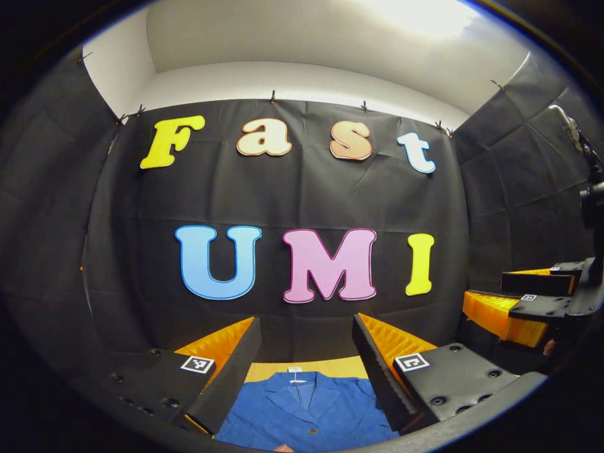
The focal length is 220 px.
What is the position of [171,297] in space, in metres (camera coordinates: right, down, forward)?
(-0.531, 0.326, 0.700)

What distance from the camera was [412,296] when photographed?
781mm

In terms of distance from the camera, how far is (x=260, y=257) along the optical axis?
0.778 m

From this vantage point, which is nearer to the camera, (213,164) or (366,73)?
(213,164)

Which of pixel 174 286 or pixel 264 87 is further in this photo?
pixel 264 87

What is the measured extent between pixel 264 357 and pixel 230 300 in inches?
12.00

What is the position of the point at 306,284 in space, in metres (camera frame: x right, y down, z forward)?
(0.017, 0.248, 0.768)

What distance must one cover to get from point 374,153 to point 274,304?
0.856 meters

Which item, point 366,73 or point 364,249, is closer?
point 364,249

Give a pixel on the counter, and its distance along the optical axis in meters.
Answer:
[310, 367], 0.648 meters

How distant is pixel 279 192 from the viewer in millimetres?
832

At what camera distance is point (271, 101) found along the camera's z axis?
0.929m

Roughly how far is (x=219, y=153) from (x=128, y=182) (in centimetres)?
48.5

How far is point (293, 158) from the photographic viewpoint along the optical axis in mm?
863

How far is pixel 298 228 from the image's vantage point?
0.807 metres

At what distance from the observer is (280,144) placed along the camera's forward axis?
0.871 m

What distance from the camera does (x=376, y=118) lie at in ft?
3.096

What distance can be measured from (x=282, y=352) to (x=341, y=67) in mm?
2088
